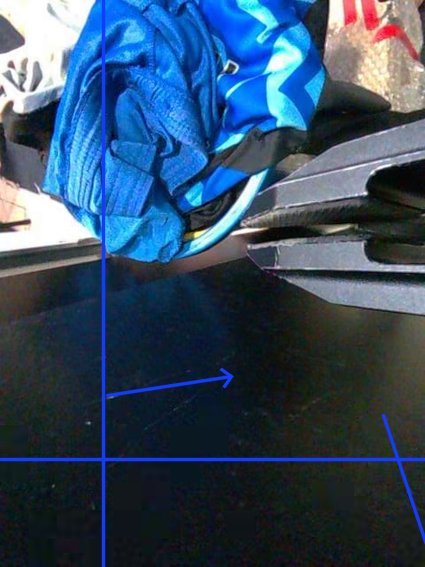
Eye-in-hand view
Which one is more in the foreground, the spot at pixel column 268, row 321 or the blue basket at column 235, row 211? spot at pixel column 268, row 321
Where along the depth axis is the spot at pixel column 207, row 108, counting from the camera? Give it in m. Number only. 0.319
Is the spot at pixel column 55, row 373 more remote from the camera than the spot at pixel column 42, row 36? No
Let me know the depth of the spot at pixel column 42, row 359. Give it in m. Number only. 0.201
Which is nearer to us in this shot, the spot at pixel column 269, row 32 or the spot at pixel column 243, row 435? spot at pixel column 243, row 435
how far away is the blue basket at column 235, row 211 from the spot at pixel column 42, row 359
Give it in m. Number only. 0.219
